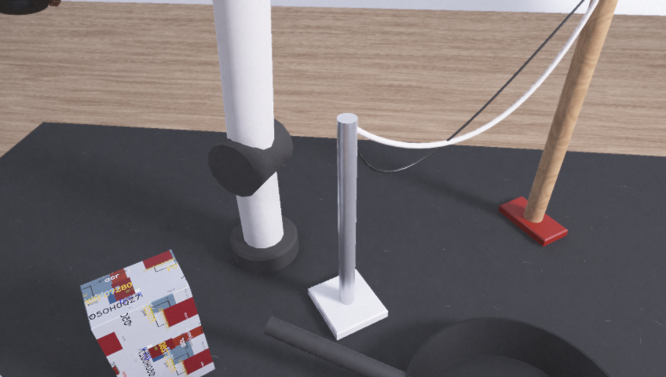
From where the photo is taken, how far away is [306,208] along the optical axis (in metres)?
0.82

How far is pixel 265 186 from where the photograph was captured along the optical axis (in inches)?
24.81

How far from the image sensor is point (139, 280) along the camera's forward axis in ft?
1.62

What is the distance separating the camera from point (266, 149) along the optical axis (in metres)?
0.60

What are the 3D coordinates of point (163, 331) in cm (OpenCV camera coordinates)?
(-18.0, 15.2, 50.0)

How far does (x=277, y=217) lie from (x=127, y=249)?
0.26 m

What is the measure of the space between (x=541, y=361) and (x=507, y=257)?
0.606 ft

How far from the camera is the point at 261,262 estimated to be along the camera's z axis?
68.3 centimetres

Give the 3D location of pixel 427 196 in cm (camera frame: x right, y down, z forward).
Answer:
(16.8, 1.5, 83.8)

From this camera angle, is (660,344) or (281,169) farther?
(281,169)

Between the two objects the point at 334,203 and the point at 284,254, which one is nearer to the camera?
the point at 284,254

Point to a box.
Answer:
[148,320]

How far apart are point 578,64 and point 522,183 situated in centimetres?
30.7

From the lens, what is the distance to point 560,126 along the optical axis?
0.65 metres

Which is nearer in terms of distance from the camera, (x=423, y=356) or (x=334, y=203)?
(x=423, y=356)

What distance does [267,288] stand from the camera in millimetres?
680

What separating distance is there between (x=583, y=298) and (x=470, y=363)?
206mm

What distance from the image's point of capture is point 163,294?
47.7cm
